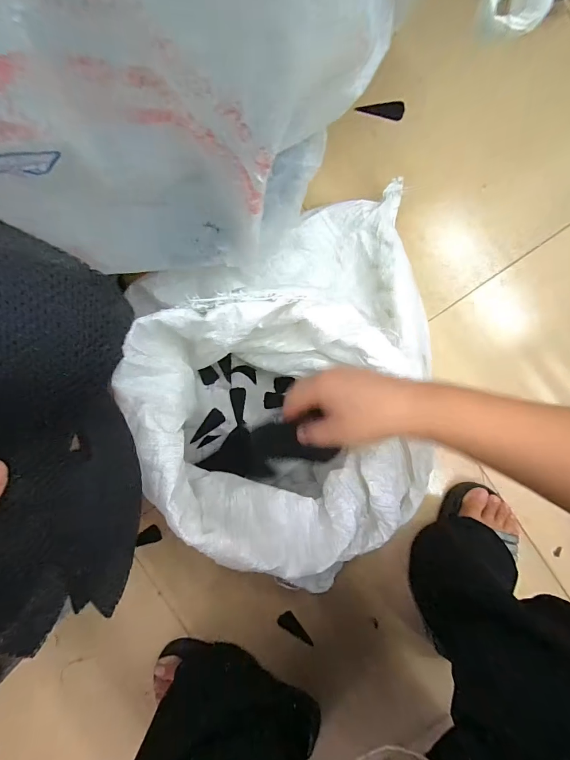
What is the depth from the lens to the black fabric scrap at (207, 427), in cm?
52.6
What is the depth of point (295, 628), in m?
0.527
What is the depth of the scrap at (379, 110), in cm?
53.8
